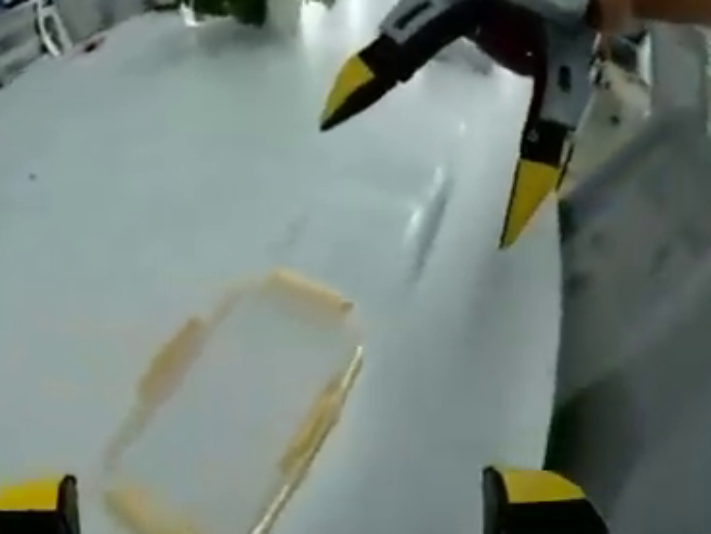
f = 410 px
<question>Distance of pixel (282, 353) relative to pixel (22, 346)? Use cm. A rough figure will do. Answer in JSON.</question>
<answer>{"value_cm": 21}</answer>
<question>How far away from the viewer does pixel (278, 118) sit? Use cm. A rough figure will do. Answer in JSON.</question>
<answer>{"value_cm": 48}</answer>
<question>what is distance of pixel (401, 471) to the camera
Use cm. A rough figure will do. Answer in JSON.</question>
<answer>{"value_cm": 22}</answer>
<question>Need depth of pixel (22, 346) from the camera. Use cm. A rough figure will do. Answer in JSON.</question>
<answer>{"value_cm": 24}</answer>
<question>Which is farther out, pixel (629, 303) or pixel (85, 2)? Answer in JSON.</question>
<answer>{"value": "pixel (85, 2)"}</answer>
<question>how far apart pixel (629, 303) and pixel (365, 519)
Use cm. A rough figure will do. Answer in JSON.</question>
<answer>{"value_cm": 26}</answer>
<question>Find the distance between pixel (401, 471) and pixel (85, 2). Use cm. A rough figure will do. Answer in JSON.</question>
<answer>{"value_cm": 259}</answer>
